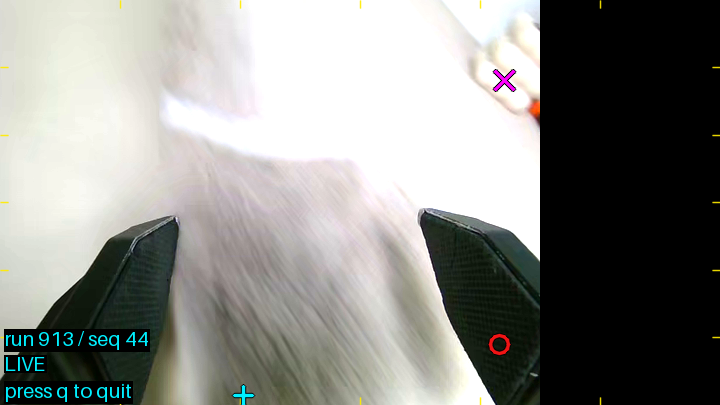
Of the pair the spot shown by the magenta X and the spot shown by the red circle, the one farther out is the spot shown by the magenta X.
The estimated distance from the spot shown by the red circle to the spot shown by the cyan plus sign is 6 cm.
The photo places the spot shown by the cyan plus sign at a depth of 8 cm.
